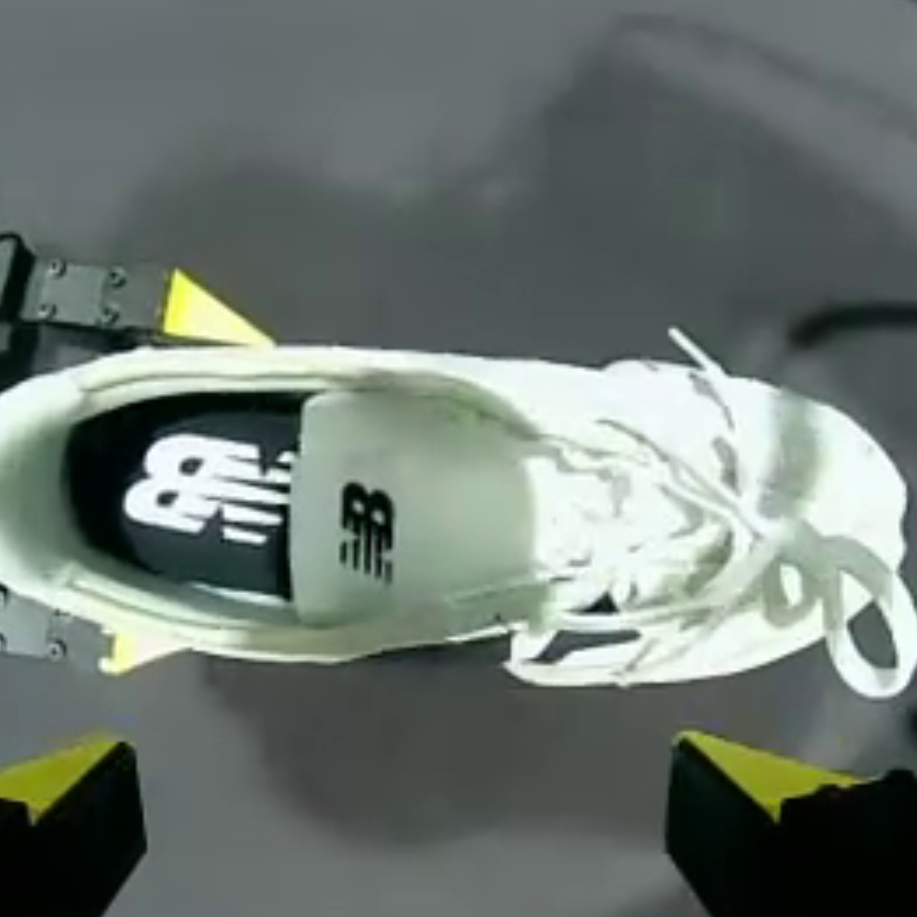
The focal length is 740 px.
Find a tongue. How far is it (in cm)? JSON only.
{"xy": [414, 502], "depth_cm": 16.6}
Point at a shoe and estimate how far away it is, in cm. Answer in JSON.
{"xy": [656, 519], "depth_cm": 18.8}
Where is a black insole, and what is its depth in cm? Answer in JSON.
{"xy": [173, 481], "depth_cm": 21.2}
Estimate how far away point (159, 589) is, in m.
0.189
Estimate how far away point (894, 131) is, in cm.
25.9
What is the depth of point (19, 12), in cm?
24.4
